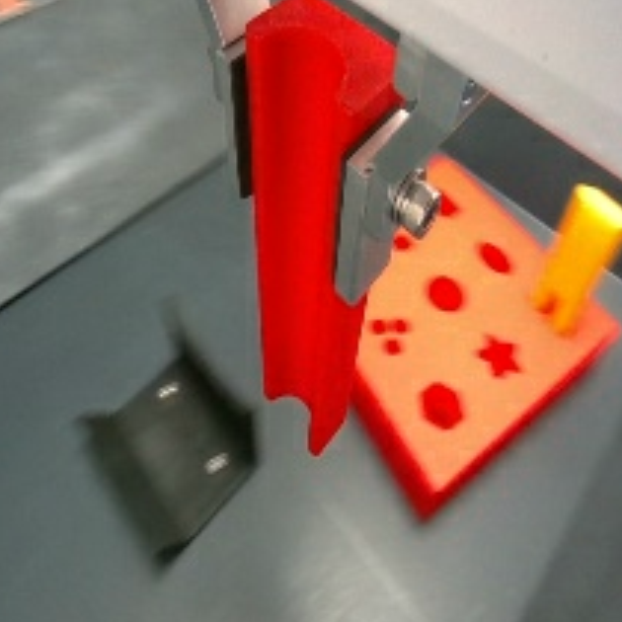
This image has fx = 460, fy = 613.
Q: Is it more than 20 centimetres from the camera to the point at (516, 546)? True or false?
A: True.
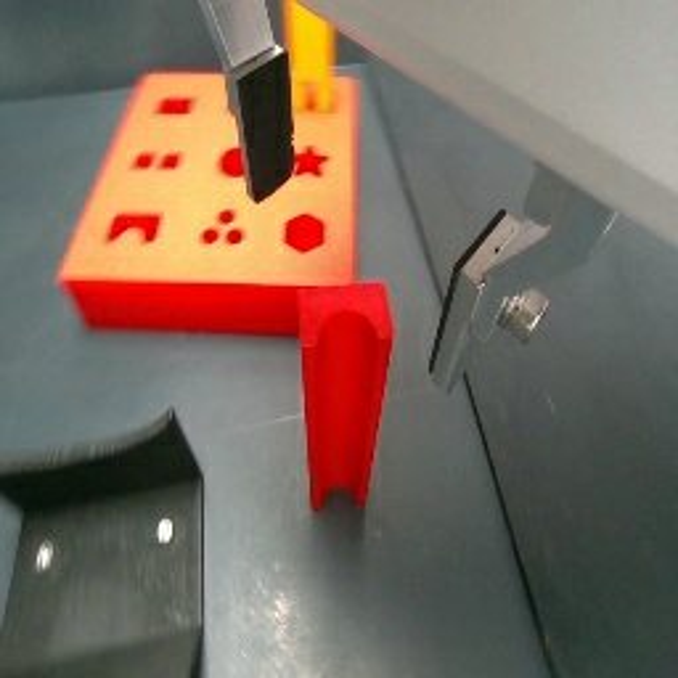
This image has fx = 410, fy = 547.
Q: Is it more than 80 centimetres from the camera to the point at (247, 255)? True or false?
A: False.
